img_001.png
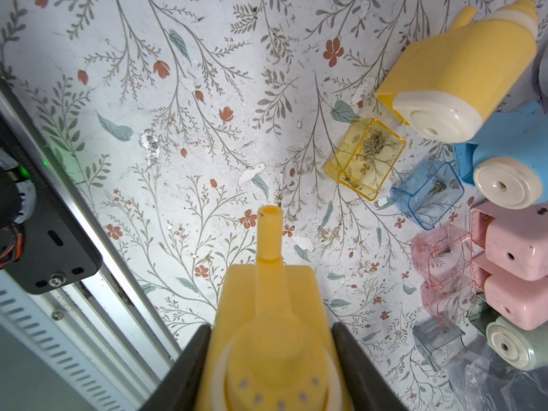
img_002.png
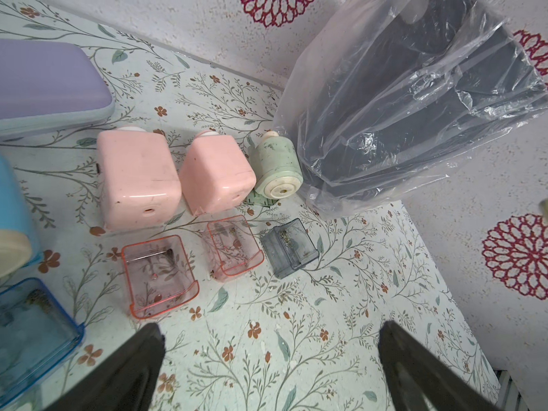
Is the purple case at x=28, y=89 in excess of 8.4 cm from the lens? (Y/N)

Y

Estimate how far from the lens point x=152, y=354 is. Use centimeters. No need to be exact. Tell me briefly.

8 cm or so.

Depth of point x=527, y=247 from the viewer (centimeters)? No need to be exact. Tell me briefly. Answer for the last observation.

Approximately 50 cm.

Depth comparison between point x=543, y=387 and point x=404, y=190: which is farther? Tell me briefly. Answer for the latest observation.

It would be point x=543, y=387.

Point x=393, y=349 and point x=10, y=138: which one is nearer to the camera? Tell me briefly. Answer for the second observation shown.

It looks like point x=393, y=349 is nearer.

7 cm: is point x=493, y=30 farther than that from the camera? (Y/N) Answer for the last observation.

Y

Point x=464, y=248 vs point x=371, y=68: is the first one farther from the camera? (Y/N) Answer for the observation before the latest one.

Y

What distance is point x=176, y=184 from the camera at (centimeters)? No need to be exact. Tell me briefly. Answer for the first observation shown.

Around 21 cm.

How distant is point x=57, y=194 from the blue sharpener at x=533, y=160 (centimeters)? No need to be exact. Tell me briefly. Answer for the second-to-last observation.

It comes to 39 cm.

